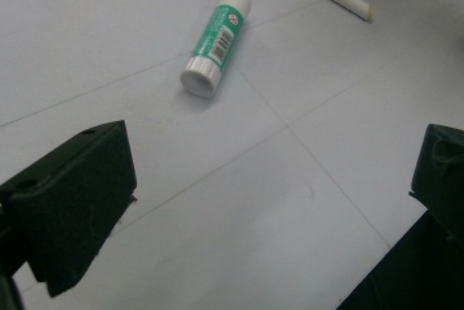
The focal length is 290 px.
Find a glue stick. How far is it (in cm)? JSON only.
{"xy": [201, 75], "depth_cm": 18.8}
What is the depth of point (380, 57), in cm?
26.5
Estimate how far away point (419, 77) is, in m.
0.264
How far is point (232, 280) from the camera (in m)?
0.160
